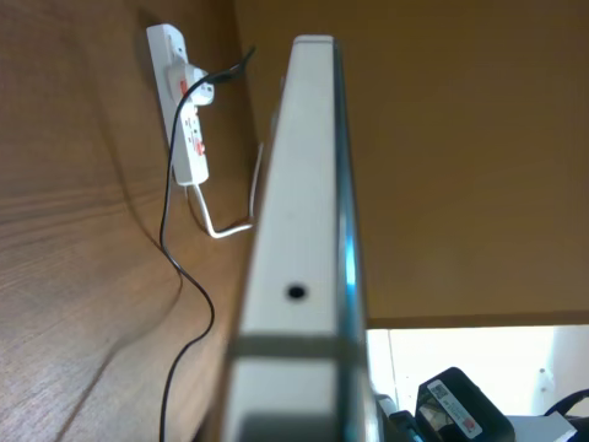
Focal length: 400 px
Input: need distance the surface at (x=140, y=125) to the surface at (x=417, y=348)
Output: 216.1 centimetres
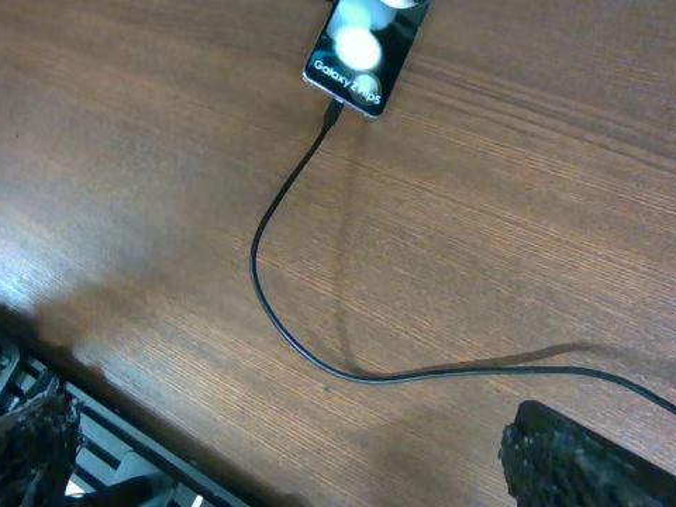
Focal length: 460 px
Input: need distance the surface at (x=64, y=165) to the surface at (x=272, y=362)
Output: 28.5 centimetres
